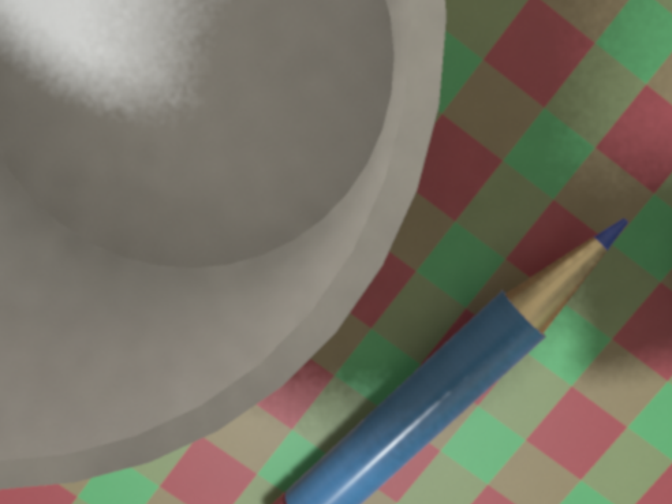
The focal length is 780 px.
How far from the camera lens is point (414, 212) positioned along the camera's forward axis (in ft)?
0.52

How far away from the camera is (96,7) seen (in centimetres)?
14.9

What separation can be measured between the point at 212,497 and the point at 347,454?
0.04 meters

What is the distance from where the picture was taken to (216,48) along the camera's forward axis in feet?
0.49

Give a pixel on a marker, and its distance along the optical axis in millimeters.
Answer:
[425,404], 153 millimeters

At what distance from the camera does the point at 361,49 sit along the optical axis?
5.82 inches

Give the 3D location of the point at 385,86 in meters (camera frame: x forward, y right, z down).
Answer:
(0.149, 0.010, -0.032)

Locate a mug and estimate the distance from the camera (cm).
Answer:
(88, 176), 15.6 cm

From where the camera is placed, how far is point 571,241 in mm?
157

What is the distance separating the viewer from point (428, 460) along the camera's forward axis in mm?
169

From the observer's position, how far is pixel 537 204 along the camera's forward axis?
15.6 centimetres

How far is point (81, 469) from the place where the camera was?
0.254 ft

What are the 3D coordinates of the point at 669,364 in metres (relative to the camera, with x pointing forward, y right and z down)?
(0.161, 0.070, 0.023)
